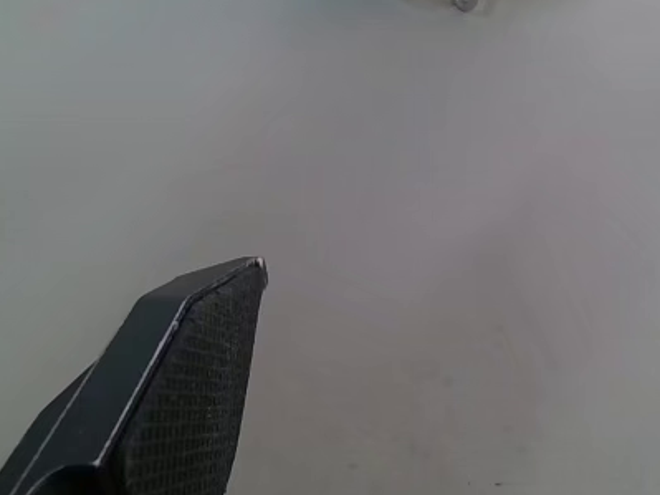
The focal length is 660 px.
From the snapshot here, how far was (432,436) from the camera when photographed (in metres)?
0.131

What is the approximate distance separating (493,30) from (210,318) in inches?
6.75

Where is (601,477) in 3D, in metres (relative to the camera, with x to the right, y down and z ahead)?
(0.052, 0.044, 0.121)

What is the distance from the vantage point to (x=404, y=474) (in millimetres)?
125

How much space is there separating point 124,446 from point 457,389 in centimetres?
9.0

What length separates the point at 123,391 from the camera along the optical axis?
6.5 cm

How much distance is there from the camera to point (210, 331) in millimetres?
81

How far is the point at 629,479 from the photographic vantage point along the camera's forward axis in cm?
11.9

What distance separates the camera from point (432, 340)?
144 millimetres

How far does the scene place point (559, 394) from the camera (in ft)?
0.440

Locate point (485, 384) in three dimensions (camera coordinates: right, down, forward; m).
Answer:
(0.033, 0.029, 0.137)

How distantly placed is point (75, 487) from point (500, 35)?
0.196m

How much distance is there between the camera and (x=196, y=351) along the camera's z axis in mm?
76

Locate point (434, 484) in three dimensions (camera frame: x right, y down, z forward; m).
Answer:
(0.020, 0.045, 0.125)

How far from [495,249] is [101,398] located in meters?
0.113

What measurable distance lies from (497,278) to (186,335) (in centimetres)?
9.7

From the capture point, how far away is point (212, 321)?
0.267ft
